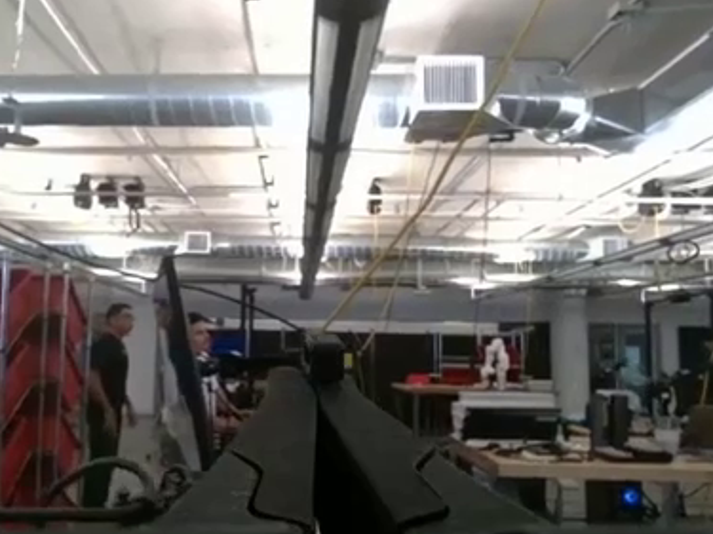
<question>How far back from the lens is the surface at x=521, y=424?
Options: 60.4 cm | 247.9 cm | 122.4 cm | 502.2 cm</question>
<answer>247.9 cm</answer>
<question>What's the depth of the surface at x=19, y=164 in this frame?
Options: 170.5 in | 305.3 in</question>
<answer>170.5 in</answer>
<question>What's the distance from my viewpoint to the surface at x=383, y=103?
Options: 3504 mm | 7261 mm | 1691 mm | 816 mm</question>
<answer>3504 mm</answer>
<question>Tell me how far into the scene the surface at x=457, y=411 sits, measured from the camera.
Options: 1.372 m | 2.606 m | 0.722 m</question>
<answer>2.606 m</answer>
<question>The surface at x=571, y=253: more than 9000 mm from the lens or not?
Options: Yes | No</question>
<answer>No</answer>
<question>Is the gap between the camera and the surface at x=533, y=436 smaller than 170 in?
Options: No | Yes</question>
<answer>Yes</answer>
